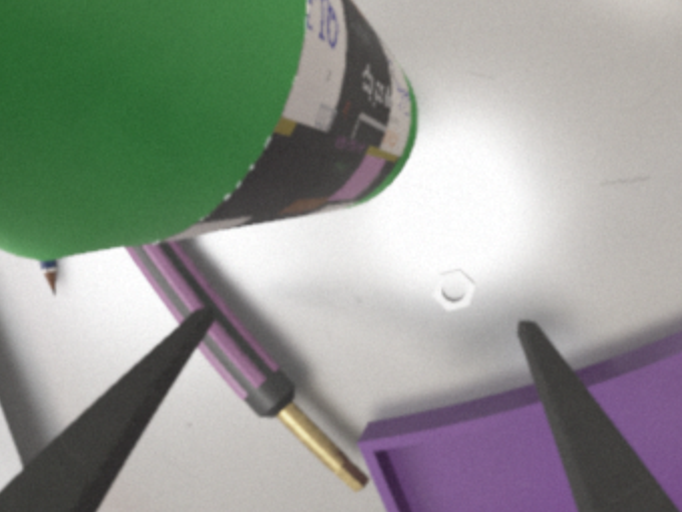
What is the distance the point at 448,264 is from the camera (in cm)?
12.3

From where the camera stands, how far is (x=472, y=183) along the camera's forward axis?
11.8 cm

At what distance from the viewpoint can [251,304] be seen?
0.143 metres

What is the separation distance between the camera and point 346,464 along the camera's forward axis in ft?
0.431

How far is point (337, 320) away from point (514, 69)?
86 mm

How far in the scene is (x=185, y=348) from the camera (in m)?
0.108

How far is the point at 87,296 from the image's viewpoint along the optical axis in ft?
0.546

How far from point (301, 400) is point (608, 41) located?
0.139m

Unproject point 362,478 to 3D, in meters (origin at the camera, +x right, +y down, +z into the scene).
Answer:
(0.005, 0.068, 0.131)

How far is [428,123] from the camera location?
0.390 ft

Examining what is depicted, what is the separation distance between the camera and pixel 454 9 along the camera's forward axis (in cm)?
11.2

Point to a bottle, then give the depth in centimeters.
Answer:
(47, 5), 2.0 centimeters

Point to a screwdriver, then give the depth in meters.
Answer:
(237, 352), 0.130 meters

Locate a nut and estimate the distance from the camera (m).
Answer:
(450, 300), 0.122 m

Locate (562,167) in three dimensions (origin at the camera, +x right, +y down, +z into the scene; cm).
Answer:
(5.8, -2.2, 11.0)
